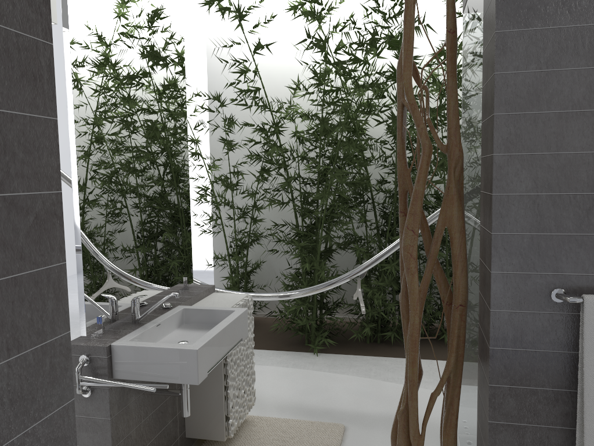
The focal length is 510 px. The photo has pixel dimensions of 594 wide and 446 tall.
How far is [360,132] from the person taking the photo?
17.7 feet

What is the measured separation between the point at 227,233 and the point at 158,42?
371 cm

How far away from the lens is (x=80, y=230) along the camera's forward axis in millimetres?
2159

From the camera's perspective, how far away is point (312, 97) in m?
5.96

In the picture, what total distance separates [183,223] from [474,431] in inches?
76.0

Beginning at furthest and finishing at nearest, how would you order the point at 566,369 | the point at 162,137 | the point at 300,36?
the point at 300,36, the point at 162,137, the point at 566,369

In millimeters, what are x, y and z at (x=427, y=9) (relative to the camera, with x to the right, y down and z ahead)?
(1422, -2318, 5593)

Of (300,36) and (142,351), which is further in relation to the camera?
(300,36)

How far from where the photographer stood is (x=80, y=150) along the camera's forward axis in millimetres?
2157

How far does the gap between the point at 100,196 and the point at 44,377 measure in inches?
58.8

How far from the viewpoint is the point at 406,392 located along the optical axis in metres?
1.98

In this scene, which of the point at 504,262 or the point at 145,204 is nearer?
the point at 504,262

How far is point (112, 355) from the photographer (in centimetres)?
215

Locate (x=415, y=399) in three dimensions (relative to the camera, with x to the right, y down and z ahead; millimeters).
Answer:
(442, 659, 1927)

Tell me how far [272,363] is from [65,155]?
6.19 metres

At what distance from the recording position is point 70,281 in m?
8.49

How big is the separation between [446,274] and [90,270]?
3813 mm

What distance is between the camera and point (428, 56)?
18.5 ft

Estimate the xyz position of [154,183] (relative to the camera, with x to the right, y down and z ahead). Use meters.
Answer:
(-0.77, -0.21, 2.77)

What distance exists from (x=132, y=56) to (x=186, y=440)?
2.08 m

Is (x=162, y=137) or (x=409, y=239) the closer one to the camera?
(x=409, y=239)

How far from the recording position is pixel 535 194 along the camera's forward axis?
1710 mm

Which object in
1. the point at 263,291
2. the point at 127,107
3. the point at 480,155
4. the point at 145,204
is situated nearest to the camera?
the point at 480,155
